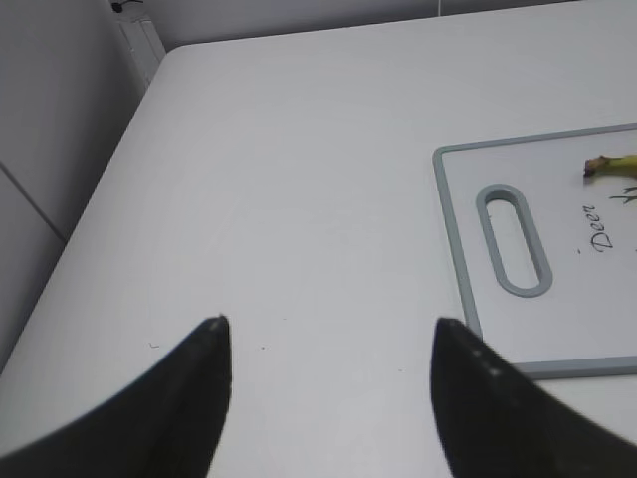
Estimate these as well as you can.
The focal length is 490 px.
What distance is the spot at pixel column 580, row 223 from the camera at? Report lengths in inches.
15.5 inches
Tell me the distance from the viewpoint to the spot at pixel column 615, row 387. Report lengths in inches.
12.4 inches
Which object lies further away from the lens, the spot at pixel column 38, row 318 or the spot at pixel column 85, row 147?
the spot at pixel column 85, row 147
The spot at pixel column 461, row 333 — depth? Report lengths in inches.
4.2 inches
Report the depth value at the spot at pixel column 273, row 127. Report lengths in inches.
21.8 inches
